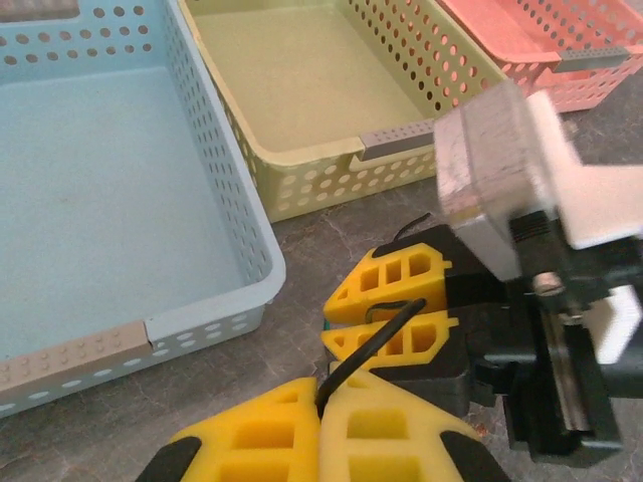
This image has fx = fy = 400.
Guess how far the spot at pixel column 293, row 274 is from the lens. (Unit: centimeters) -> 27.6 cm.
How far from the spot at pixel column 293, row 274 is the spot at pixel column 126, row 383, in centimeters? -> 12.1 cm.
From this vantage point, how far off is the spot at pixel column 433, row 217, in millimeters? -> 322 mm.
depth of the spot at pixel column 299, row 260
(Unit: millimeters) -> 282 mm.
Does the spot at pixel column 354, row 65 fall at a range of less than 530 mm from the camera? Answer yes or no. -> Yes.
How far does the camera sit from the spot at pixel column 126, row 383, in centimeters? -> 22.4 cm.
